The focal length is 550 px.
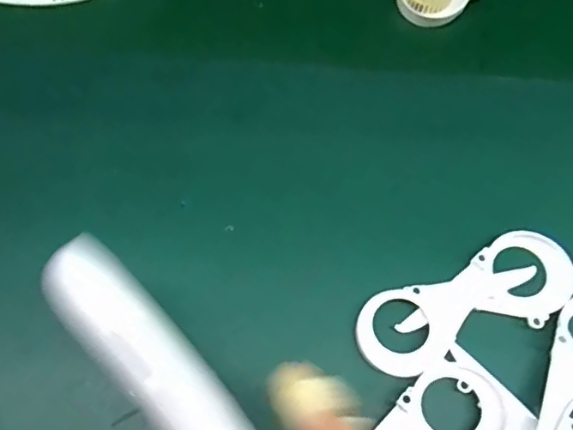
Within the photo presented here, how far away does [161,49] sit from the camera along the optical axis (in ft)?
1.160

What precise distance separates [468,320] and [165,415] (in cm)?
16.6

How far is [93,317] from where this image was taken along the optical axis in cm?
21.1

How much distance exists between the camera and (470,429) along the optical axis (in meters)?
0.271

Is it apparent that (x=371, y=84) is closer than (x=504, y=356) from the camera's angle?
No

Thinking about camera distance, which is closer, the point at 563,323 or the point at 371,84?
the point at 563,323

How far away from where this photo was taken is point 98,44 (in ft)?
1.179

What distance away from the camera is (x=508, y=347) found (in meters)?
0.287

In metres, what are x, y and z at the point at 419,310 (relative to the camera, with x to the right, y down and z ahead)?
(0.068, 0.051, 0.294)

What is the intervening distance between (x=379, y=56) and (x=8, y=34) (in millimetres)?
253

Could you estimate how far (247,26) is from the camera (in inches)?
14.58

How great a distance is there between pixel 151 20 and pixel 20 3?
0.337ft

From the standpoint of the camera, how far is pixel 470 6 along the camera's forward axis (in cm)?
38.8

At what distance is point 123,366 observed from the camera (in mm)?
207

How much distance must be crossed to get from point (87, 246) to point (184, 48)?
183mm

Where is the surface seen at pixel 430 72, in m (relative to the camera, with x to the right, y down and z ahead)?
(0.090, -0.090, 0.371)

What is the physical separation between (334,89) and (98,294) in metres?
0.211

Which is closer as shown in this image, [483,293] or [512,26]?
[483,293]

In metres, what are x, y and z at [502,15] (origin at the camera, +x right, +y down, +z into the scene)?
(0.140, -0.130, 0.389)

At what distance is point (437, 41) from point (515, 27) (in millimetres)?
52

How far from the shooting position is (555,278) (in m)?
0.302
